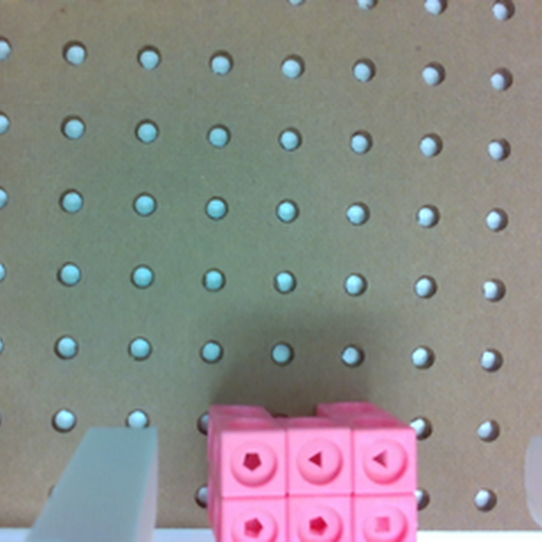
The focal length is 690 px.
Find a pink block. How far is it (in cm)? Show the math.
Pixel: (387, 518)
Edge pixels: (355, 518), (416, 518)
Size in pixels = 416 - 355 = 61 px
True size ≈ 1.8 cm
Depth = focal length * true size / size in pixels = 690 * 1.8 / 61 = 20.4 cm
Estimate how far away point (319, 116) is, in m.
0.245
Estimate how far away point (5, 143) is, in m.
0.237
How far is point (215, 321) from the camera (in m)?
0.243
